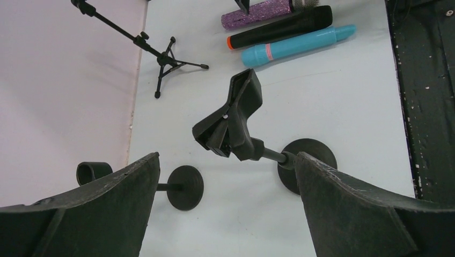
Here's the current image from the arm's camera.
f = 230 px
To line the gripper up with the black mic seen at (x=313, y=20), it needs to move 6.8 inches to the right.
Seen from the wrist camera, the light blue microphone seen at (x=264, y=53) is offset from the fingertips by 3.2 inches to the right.
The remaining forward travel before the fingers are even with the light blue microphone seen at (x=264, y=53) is 14.6 inches.
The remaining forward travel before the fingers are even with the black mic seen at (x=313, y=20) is 15.2 inches.
